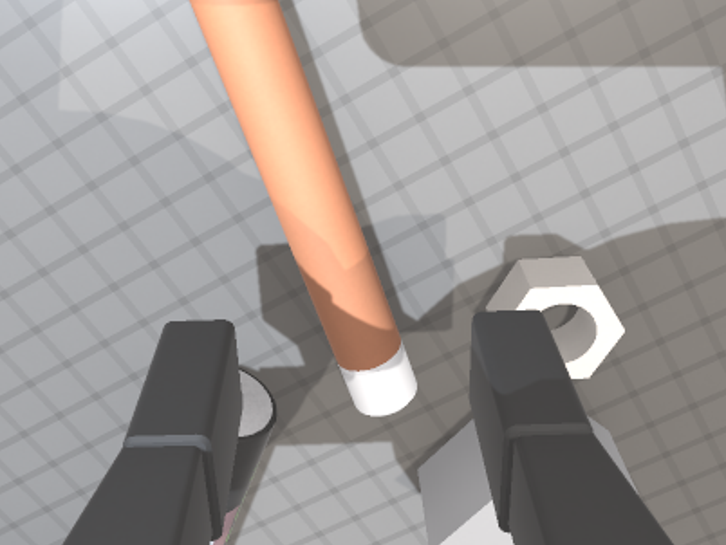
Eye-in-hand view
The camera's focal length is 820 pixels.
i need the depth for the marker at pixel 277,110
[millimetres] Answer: 119 millimetres
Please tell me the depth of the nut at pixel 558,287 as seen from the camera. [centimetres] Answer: 14 centimetres
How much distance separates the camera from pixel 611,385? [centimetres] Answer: 16 centimetres
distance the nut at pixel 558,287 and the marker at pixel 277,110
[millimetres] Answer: 56 millimetres
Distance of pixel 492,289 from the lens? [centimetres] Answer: 15 centimetres
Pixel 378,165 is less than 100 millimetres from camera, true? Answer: nope
